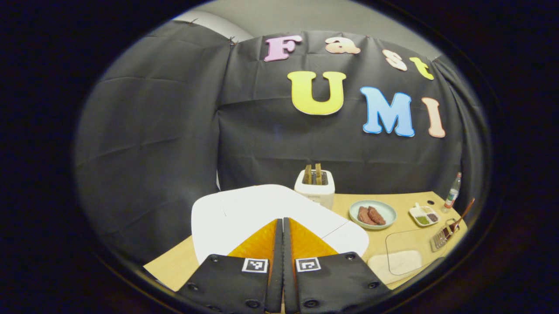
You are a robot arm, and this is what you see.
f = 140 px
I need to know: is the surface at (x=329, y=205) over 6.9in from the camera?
yes

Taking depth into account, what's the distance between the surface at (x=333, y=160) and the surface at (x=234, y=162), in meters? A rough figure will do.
Looks like 0.61m.

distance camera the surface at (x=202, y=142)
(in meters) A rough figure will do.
That's 0.79m.

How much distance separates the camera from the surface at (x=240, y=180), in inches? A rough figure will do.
The camera is 35in from the surface at (x=240, y=180).

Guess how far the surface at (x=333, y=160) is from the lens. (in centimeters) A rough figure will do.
Maybe 70cm.

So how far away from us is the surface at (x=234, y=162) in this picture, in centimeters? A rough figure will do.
Somewhere near 88cm.

